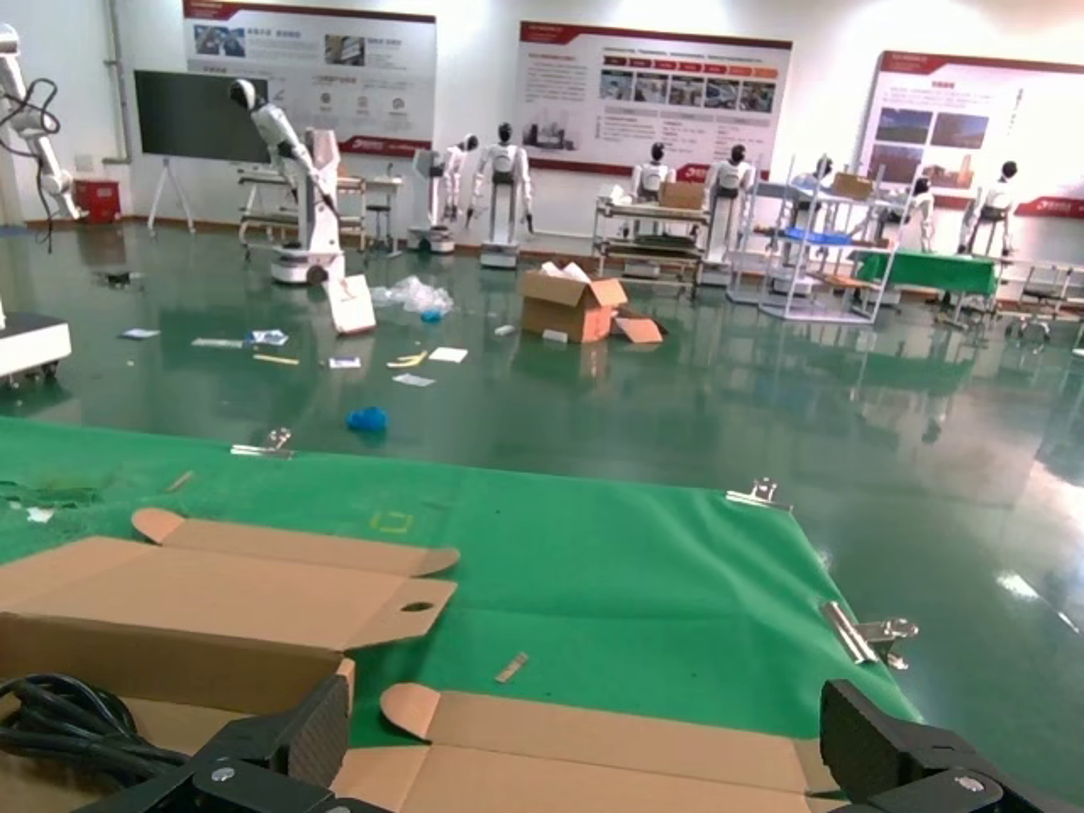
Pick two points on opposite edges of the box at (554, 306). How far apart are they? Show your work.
True size ≈ 58.3 cm
Edges: (524, 303), (611, 312)
Size in pixels = sqrt((611 - 524)^2 + (312 - 303)^2) = 87 px
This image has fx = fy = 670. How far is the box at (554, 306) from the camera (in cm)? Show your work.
Distance from the camera = focal length * true size / size in pixels = 670 * 58.3 / 87 = 449.0 cm
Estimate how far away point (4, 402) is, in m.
2.70
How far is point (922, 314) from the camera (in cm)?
617.7
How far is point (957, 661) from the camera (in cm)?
171.5
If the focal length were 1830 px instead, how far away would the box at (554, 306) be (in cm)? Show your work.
Distance from the camera = focal length * true size / size in pixels = 1830 * 58.3 / 87 = 1226.3 cm
